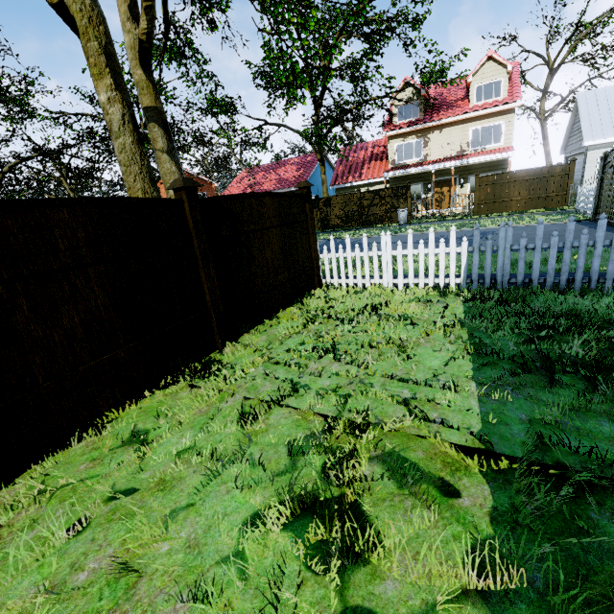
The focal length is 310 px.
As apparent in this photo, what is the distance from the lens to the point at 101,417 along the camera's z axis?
2982 mm

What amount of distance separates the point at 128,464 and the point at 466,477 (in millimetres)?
2428

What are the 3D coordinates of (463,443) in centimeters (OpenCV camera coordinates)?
(111, 97, 218)

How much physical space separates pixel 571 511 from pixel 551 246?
4.58 meters

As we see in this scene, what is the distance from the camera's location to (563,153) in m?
23.7

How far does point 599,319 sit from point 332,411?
12.0 feet

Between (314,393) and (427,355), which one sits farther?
(427,355)

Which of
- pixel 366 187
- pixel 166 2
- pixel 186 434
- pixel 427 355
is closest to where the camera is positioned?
pixel 186 434

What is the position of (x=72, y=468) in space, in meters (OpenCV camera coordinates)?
(-1.87, 1.29, 2.45)

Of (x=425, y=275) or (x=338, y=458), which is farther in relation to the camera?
(x=425, y=275)

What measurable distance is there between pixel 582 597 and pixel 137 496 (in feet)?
7.98

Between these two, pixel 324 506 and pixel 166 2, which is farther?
pixel 166 2

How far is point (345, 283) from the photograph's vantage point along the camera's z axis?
680cm

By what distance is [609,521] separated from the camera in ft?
5.25

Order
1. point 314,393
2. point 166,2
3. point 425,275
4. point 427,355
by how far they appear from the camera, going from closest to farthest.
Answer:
point 314,393, point 427,355, point 425,275, point 166,2

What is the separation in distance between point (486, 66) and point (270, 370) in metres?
25.3

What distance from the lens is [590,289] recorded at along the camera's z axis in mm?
4688

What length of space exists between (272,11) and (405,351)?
15781 millimetres

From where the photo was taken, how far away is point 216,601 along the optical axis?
147 centimetres

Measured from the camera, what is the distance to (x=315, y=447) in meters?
2.32

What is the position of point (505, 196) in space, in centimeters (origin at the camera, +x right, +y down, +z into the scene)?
(1157, -647, 1792)

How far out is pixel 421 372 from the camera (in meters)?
3.14

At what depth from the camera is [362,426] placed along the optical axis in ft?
8.04
